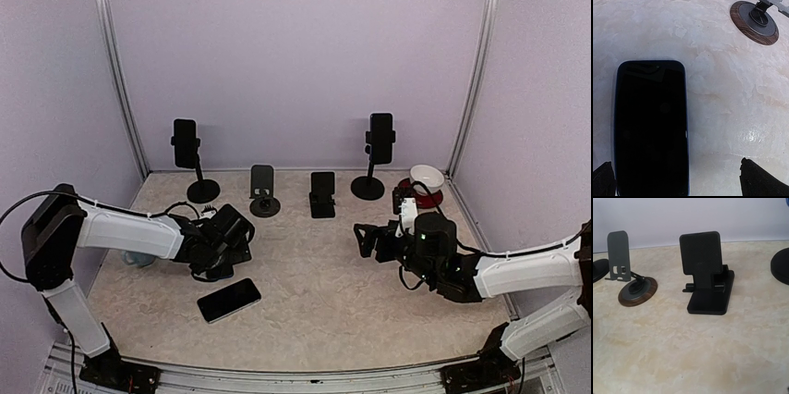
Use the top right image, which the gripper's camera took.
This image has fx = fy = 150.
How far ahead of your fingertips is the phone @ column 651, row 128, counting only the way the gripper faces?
approximately 1.9in

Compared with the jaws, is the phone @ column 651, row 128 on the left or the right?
left

